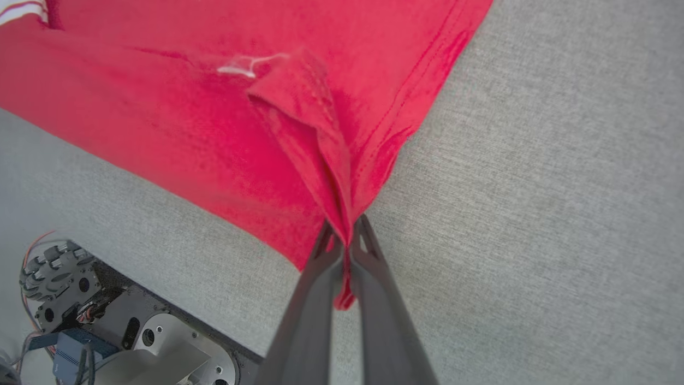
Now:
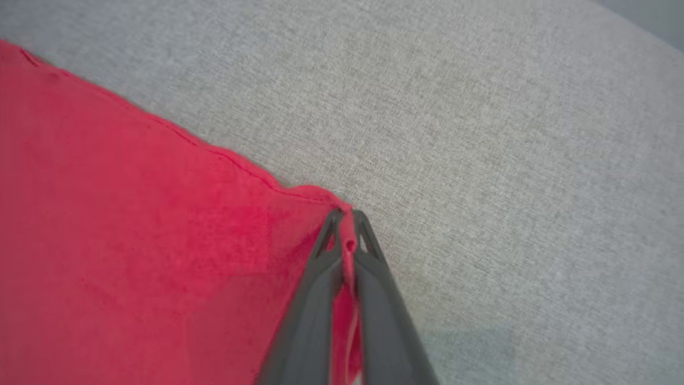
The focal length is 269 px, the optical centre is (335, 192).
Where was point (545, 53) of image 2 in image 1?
out of view
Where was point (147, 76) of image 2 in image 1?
out of view
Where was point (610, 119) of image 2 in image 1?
out of view
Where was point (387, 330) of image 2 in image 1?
on the gripper
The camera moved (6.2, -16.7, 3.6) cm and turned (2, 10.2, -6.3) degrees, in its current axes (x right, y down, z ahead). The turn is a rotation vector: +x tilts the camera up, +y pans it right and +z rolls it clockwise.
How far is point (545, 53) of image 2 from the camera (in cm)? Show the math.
Match in image 1: out of view, so can't triangulate
Depth by eye ≈ 14.8 cm
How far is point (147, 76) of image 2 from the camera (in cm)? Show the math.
Match in image 1: out of view, so can't triangulate
Depth by eye ≈ 13.3 cm
